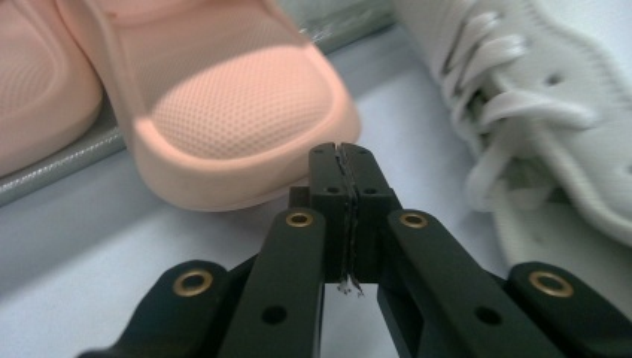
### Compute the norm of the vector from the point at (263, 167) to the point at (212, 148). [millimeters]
They're about 19 millimeters apart.

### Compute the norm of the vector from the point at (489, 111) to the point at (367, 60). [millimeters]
They're about 119 millimeters apart.

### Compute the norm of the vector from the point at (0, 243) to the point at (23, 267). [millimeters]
They're about 16 millimeters apart.

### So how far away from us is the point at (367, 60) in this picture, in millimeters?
Somewhere near 206 millimeters.

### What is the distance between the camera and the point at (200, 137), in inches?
Depth: 4.4 inches.

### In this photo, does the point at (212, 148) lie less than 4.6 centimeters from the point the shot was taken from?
No.

